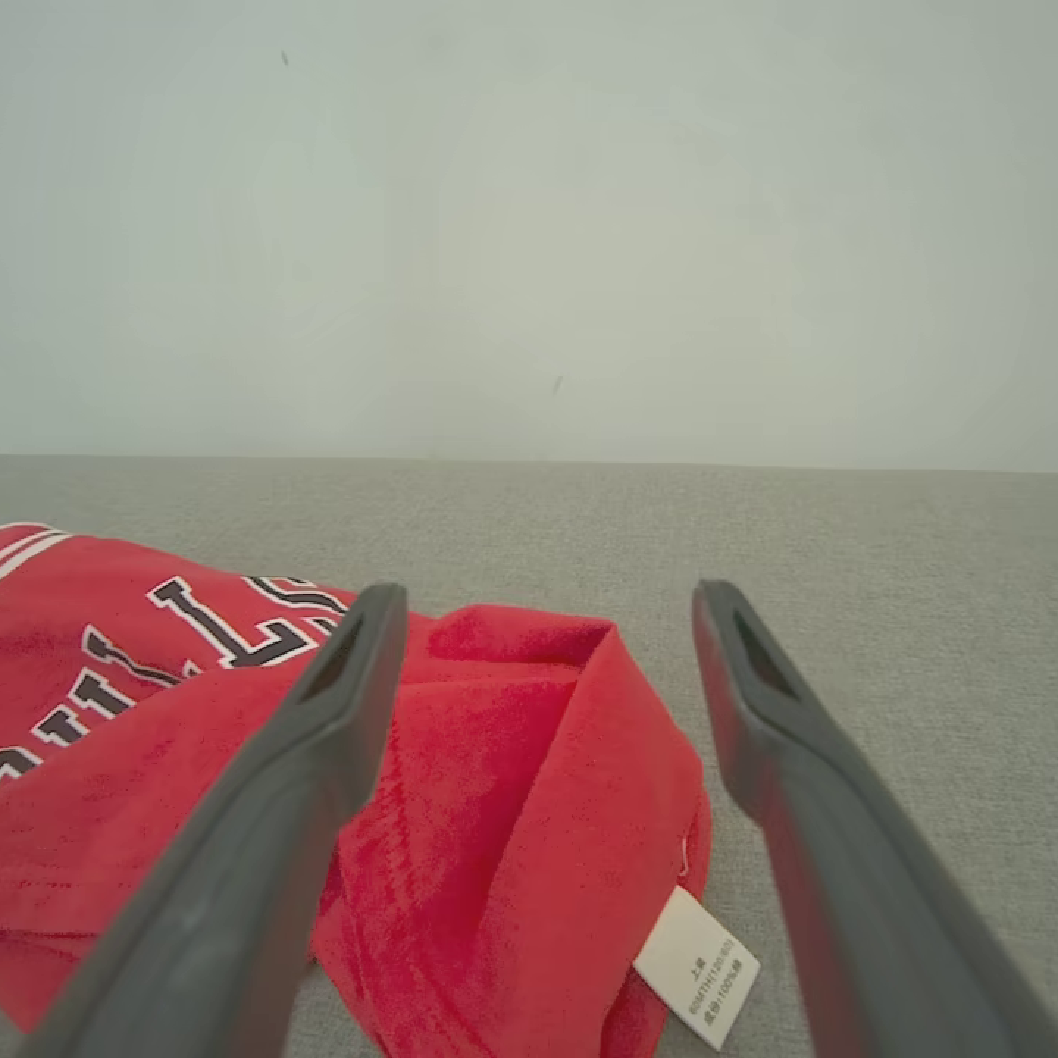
The distance between the lens and the white label is 19 cm.
The white label is roughly 3 cm across.
